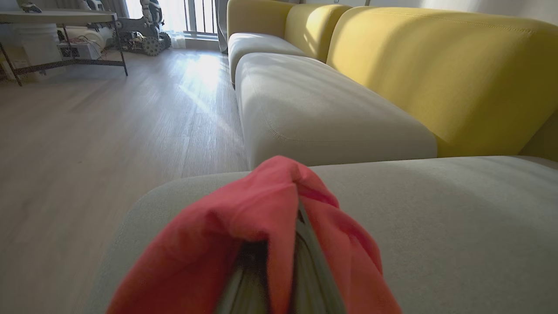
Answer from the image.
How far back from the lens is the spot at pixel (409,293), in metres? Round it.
0.22 metres.
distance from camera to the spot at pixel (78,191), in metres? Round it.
0.75 metres.
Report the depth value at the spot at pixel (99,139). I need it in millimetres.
1027 millimetres.
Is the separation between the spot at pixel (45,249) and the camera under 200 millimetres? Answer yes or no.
No.
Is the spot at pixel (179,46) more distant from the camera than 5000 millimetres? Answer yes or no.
No.
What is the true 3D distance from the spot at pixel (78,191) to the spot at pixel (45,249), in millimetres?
233 millimetres.
